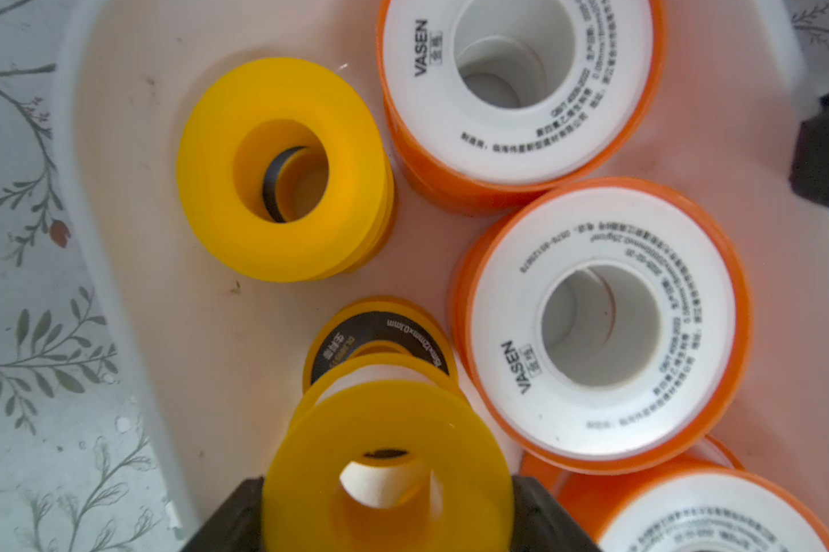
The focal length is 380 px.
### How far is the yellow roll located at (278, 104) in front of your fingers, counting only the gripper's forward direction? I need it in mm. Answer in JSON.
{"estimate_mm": 56}

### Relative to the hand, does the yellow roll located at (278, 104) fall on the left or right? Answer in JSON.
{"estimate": "left"}

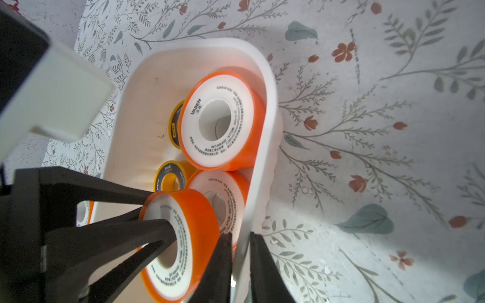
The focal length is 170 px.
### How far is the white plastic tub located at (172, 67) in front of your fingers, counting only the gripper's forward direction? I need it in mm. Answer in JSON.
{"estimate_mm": 109}

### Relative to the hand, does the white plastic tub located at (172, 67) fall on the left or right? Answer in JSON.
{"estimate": "left"}

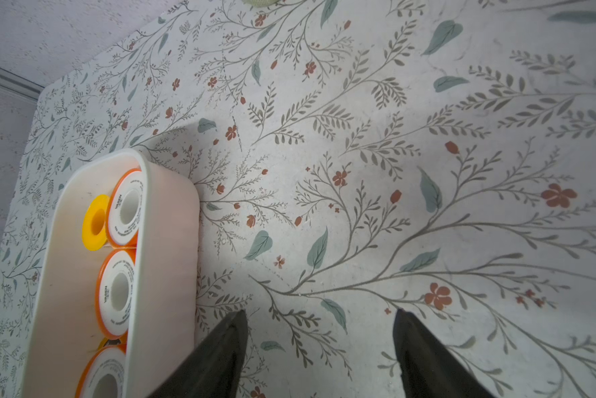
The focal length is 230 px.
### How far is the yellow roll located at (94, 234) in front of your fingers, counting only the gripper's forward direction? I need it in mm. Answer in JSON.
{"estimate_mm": 141}

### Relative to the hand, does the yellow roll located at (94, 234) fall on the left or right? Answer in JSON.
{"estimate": "left"}

